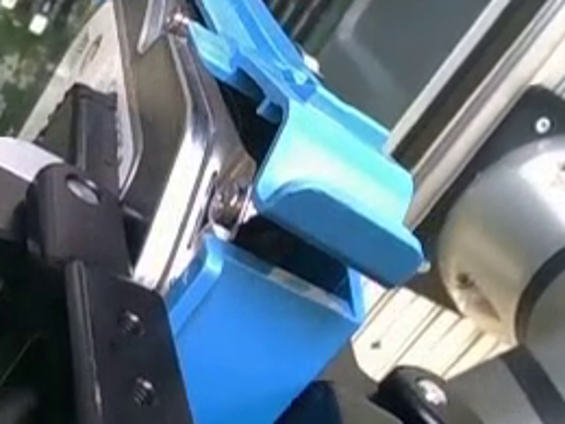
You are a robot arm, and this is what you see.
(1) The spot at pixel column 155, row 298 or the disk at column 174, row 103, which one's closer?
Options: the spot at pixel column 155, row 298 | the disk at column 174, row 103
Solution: the spot at pixel column 155, row 298
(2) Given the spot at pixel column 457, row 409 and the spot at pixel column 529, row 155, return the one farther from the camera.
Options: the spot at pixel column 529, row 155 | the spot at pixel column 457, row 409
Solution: the spot at pixel column 529, row 155
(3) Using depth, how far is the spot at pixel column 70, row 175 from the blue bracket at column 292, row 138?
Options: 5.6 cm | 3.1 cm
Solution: 3.1 cm
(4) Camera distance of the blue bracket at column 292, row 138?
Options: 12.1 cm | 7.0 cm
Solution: 12.1 cm
